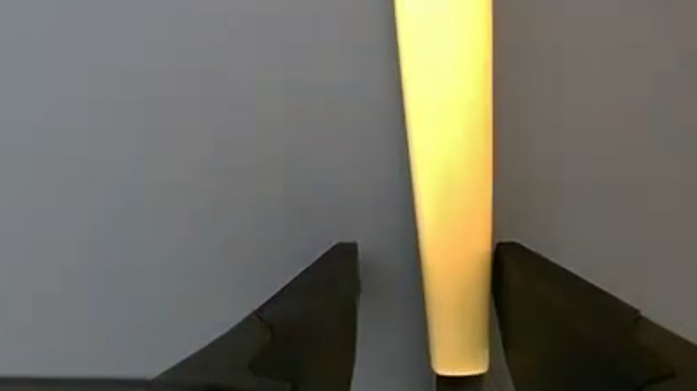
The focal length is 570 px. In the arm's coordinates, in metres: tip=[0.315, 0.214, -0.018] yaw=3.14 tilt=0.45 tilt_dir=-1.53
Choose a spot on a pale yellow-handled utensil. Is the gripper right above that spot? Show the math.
Pale yellow-handled utensil: at (441, 109)
Where the gripper would land: (424, 265)
Error right in the image ≈ 0.002 m
Error up in the image ≈ 0.027 m
Image right, in the arm's axes = (cos(yaw), sin(yaw)) = (cos(3.14), sin(3.14)) = (-1.000, 0.002)
Image up, in the arm's axes = (-sin(yaw), cos(yaw)) = (-0.002, -1.000)
Move = error right × image right + error up × image up = 0.002 × (-1.000, 0.002) + 0.027 × (-0.002, -1.000) = (-0.002, -0.027) m
Goal = tip + move = (0.315, 0.214) + (-0.002, -0.027) = (0.313, 0.187) m
Length of the move = √((-0.002)² + (-0.027)²) = 0.027 m
Lined up (within 0.02 m)? 0.027 ≥ 0.02, so no
